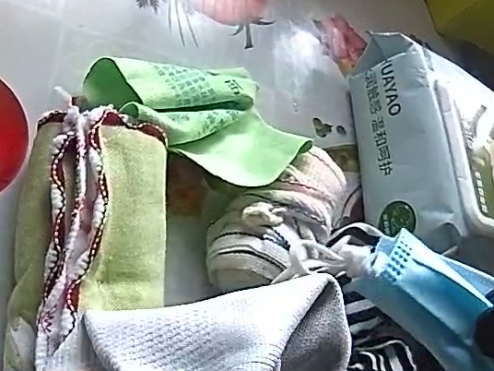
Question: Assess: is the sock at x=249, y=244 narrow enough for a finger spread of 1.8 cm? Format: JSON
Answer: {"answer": false}

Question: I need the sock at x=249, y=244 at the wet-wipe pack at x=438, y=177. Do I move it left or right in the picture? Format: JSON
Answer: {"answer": "right"}

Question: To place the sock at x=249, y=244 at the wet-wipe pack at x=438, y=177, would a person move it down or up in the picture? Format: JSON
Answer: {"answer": "up"}

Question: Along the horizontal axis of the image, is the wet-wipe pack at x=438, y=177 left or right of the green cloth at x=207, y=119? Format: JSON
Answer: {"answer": "right"}

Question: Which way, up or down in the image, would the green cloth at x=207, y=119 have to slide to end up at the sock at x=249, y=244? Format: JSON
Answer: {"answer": "down"}

